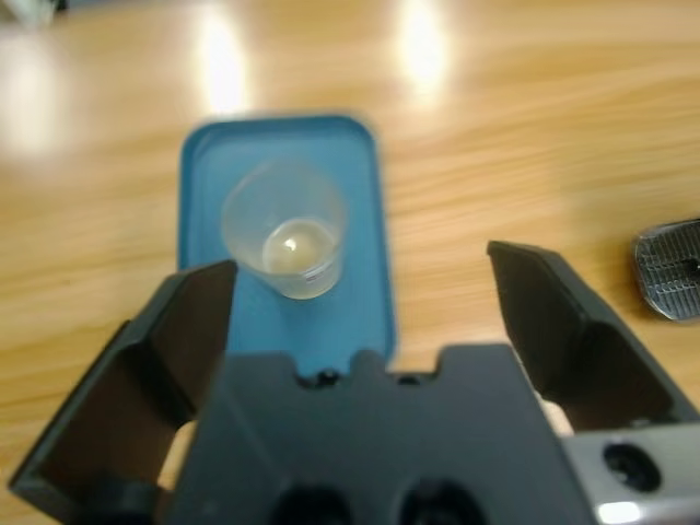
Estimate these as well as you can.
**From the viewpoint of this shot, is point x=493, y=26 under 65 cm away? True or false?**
True.

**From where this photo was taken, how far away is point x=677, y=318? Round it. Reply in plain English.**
It's roughly 25 cm from the lens.

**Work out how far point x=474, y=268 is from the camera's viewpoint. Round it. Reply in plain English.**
It's 28 cm away.

